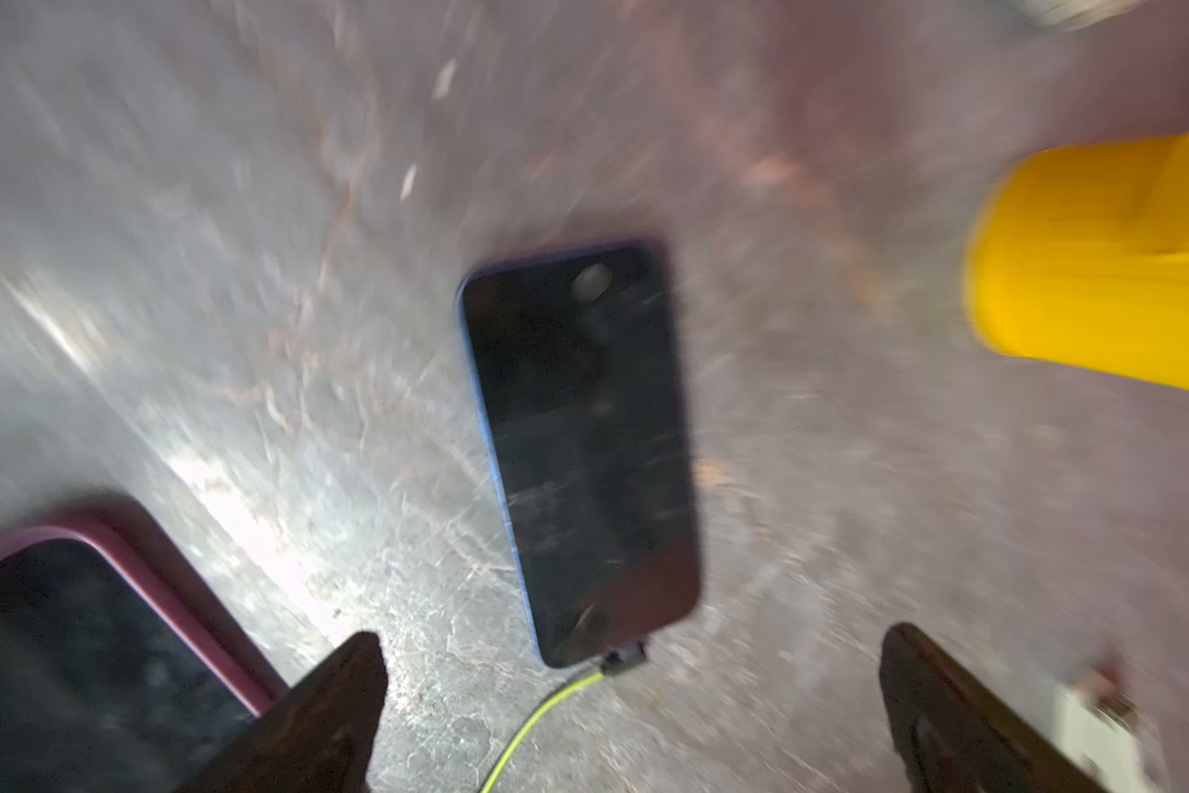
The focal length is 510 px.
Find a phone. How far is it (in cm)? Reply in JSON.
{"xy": [566, 320], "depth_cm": 16.9}
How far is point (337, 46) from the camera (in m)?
0.140
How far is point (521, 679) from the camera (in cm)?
20.1
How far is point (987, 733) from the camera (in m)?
0.069
